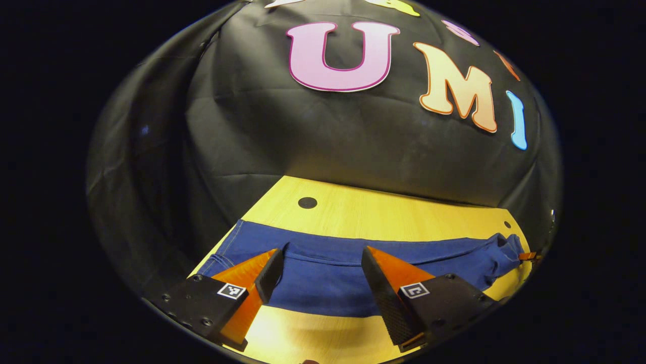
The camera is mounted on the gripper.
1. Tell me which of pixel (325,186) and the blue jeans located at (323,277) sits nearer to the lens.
the blue jeans located at (323,277)
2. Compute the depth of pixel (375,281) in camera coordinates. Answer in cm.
roughly 9.1 cm
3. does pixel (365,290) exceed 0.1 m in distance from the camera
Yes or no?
yes
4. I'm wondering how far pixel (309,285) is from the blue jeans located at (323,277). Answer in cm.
roughly 2.7 cm
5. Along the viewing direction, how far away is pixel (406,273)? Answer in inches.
roughly 3.2 in
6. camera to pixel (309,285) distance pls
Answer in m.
roughly 0.209 m
